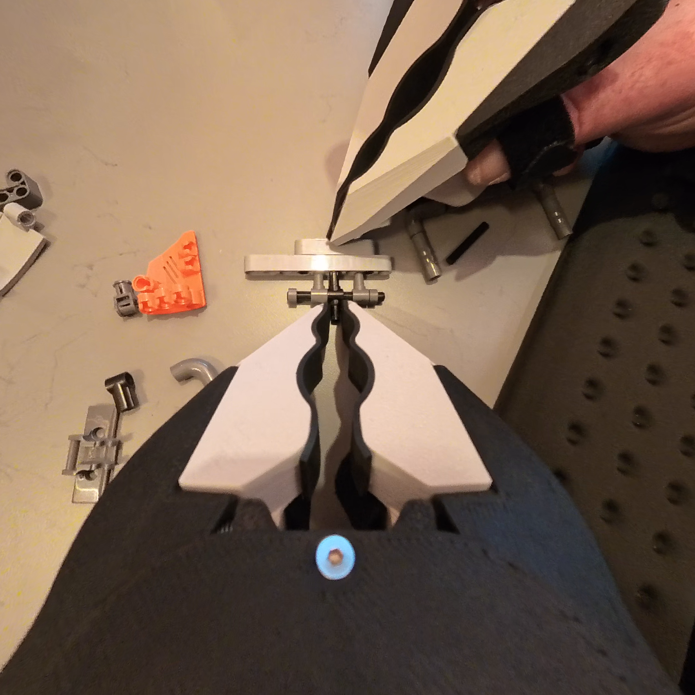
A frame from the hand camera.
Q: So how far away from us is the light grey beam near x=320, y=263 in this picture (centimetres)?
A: 15.1 cm
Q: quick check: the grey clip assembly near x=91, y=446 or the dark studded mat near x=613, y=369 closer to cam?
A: The grey clip assembly
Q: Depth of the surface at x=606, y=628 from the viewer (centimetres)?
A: 4.8 cm
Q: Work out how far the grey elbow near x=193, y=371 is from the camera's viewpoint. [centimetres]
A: 13.5 cm
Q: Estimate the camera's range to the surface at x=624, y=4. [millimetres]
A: 77 mm
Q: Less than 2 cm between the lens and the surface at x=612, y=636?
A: No
